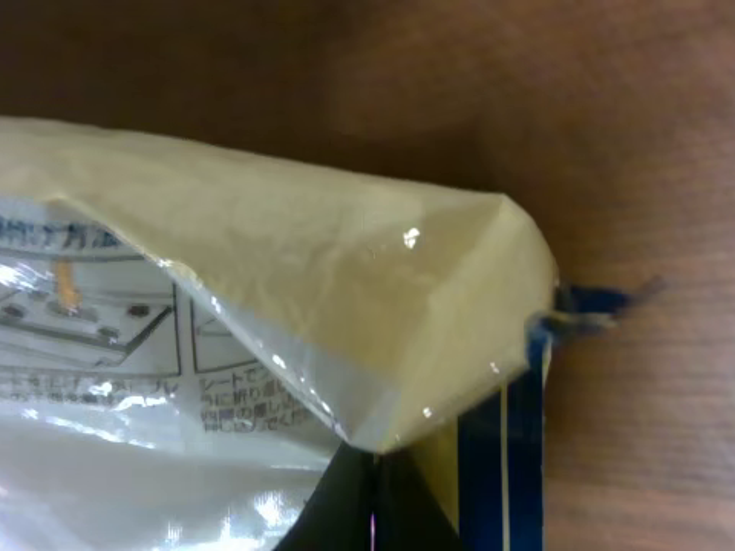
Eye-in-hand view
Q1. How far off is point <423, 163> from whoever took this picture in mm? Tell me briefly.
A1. Somewhere near 74 mm.

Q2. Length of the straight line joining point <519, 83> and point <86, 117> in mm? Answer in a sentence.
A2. They're about 84 mm apart.

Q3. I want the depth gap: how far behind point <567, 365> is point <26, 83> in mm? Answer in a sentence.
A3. Point <26, 83> is 27 mm farther back.

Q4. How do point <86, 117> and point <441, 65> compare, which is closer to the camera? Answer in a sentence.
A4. That would be point <441, 65>.

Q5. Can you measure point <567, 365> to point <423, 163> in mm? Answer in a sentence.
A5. That's roughly 38 mm.

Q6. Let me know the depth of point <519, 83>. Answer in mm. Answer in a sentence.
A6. The depth is 65 mm.

